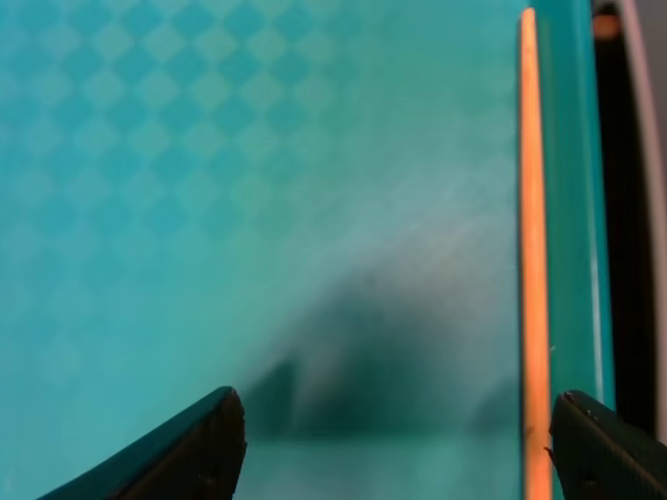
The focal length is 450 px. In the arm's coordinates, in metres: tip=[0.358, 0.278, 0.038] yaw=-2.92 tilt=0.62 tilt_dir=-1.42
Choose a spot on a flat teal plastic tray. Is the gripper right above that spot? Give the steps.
Flat teal plastic tray: at (166, 165)
Going straight down, the gripper lands at: (391, 389)
Gap right in the picture: about -0.075 m
Gap up in the picture: about 0.070 m
Picture right, in the arm's axes = (cos(yaw), sin(yaw)) = (cos(-2.92), sin(-2.92)) = (-0.976, -0.220)
Picture up, in the arm's axes = (-sin(yaw), cos(yaw)) = (0.220, -0.976)
Move = gap right * picture right + gap up * picture up = -0.075 * (-0.976, -0.220) + 0.070 * (0.220, -0.976) = (0.089, -0.052) m
Goal = tip + move = (0.358, 0.278) + (0.089, -0.052) = (0.447, 0.226) m
Length of the move = sqrt(0.089^2 + (-0.052)^2) = 0.103 m
Lined up (within 0.02 m)? 0.103 >= 0.02, so no
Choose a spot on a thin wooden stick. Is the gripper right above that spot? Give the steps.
Thin wooden stick: at (527, 209)
Going straight down, the gripper lands at: (391, 389)
Gap right in the picture: about 0.042 m
Gap up in the picture: about 0.056 m
Picture right, in the arm's axes = (cos(yaw), sin(yaw)) = (cos(-2.92), sin(-2.92)) = (-0.976, -0.220)
Picture up, in the arm's axes = (-sin(yaw), cos(yaw)) = (0.220, -0.976)
Move = gap right * picture right + gap up * picture up = 0.042 * (-0.976, -0.220) + 0.056 * (0.220, -0.976) = (-0.029, -0.064) m
Goal = tip + move = (0.358, 0.278) + (-0.029, -0.064) = (0.329, 0.214) m
Length of the move = sqrt((-0.029)^2 + (-0.064)^2) = 0.070 m
Lined up (within 0.02 m)? 0.070 >= 0.02, so no
